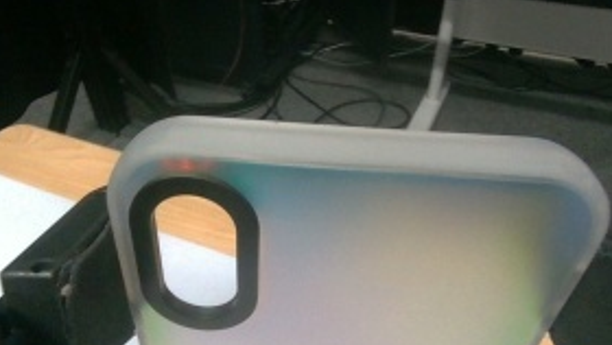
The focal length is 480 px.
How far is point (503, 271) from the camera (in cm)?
7.1
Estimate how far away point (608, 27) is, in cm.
129.7
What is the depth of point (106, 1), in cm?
135.8
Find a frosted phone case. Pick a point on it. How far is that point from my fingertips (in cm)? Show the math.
Where the fingertips would meet: pixel (320, 216), depth ≈ 11.2 cm
Frosted phone case: pixel (368, 302), depth ≈ 7.5 cm
Ahead = object depth - fingertip depth = 7.5 - 11.2 = -3.7 cm
Right of the fingertips ≈ 0.5 cm
Down from the fingertips ≈ 1.1 cm
Total distance = √(ahead² + right² + down²) = √((-3.7)² + 0.5² + 1.1²) = 3.9 cm
